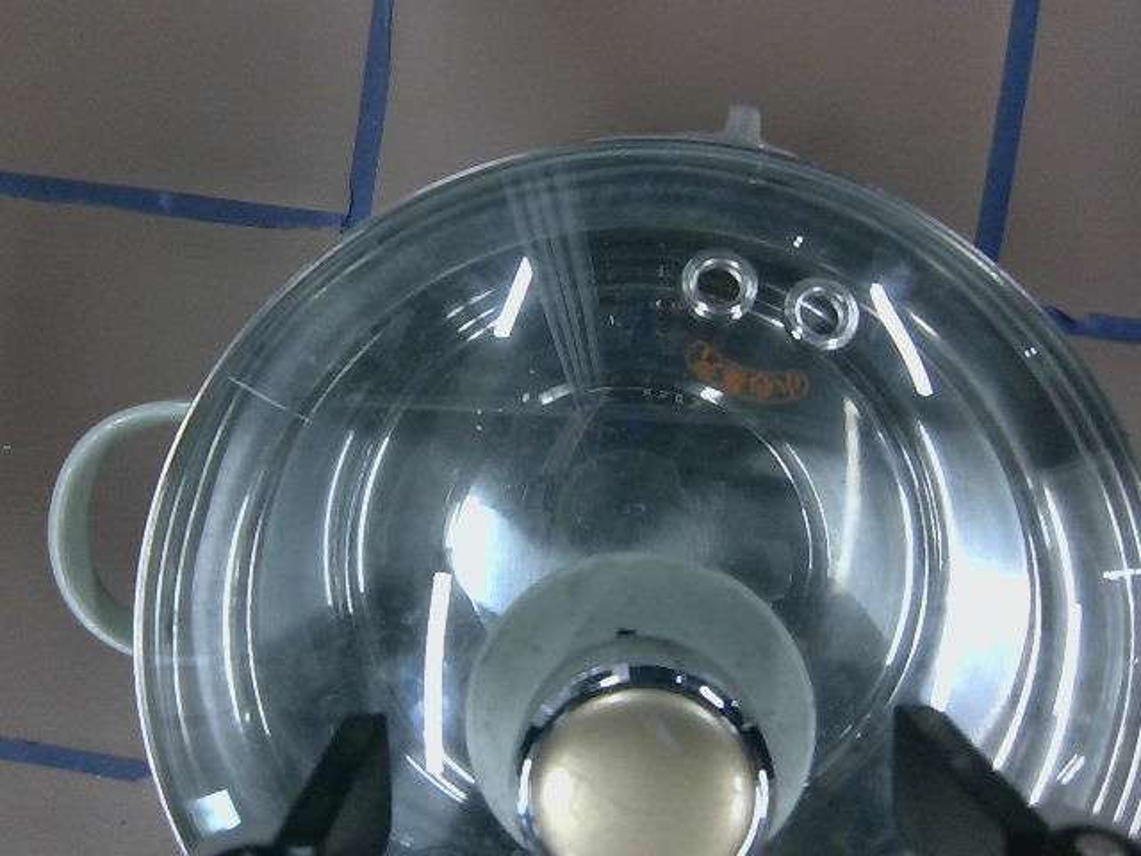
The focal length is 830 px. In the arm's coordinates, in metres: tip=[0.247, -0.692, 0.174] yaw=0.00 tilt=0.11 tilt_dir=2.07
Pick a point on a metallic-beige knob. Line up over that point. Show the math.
Metallic-beige knob: at (639, 771)
Where the gripper would land: (635, 726)
Error right in the image ≈ 0.000 m
Error up in the image ≈ 0.003 m
Image right, in the arm's axes = (cos(yaw), sin(yaw)) = (cos(0.00), sin(0.00)) = (1.000, 0.000)
Image up, in the arm's axes = (-sin(yaw), cos(yaw)) = (0.000, 1.000)
Move = error right × image right + error up × image up = 0.000 × (1.000, 0.000) + 0.003 × (0.000, 1.000) = (0.000, 0.003) m
Goal = tip + move = (0.247, -0.692) + (0.000, 0.003) = (0.247, -0.689) m
Length of the move = √(0.000² + 0.003²) = 0.003 m
Lined up already (within 0.02 m)? 0.003 < 0.02, so yes
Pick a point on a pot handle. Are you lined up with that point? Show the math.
Pot handle: at (93, 605)
Where the gripper would land: (635, 726)
Error right in the image ≈ -0.135 m
Error up in the image ≈ 0.016 m
Image right, in the arm's axes = (cos(yaw), sin(yaw)) = (cos(0.00), sin(0.00)) = (1.000, 0.000)
Image up, in the arm's axes = (-sin(yaw), cos(yaw)) = (0.000, 1.000)
Move = error right × image right + error up × image up = -0.135 × (1.000, 0.000) + 0.016 × (0.000, 1.000) = (-0.135, 0.016) m
Goal = tip + move = (0.247, -0.692) + (-0.135, 0.016) = (0.112, -0.676) m
Length of the move = √((-0.135)² + 0.016²) = 0.136 m
Lined up (within 0.02 m)? 0.136 ≥ 0.02, so no
